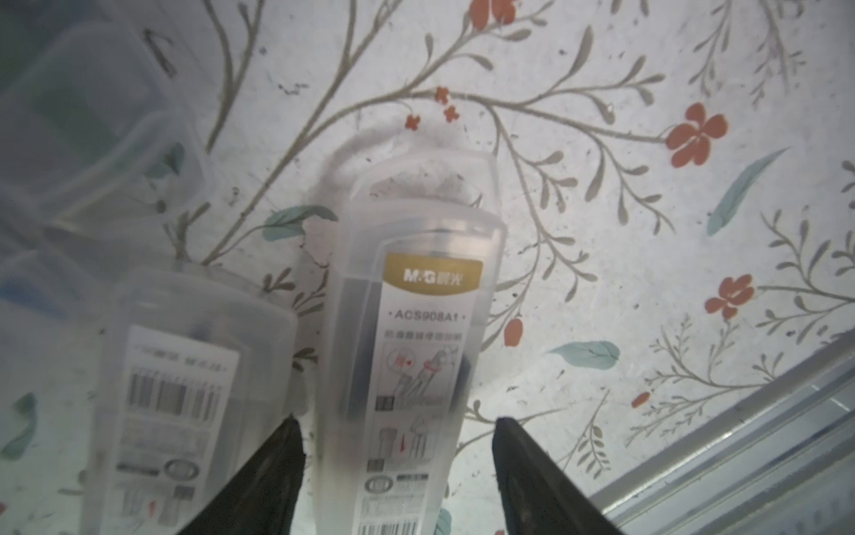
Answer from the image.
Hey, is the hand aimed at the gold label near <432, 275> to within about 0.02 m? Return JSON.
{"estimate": false}
